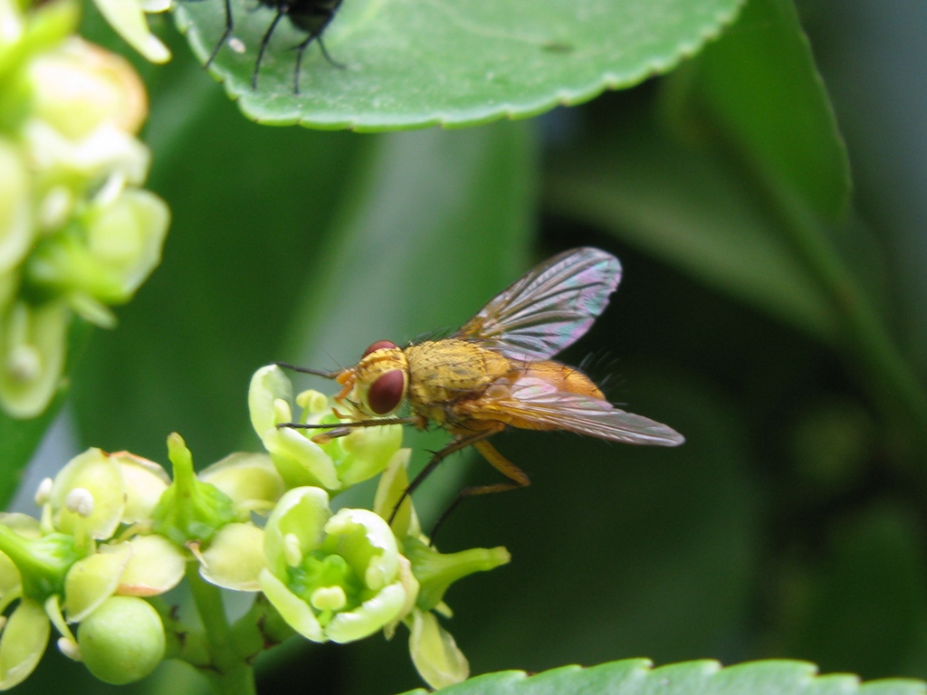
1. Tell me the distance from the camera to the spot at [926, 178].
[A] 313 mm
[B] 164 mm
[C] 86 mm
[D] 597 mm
C
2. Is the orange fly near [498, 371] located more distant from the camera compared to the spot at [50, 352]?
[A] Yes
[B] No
A
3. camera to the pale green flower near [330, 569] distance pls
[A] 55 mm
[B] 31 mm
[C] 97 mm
A
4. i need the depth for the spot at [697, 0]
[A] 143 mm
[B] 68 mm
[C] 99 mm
B
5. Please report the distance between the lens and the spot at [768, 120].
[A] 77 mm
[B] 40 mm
A
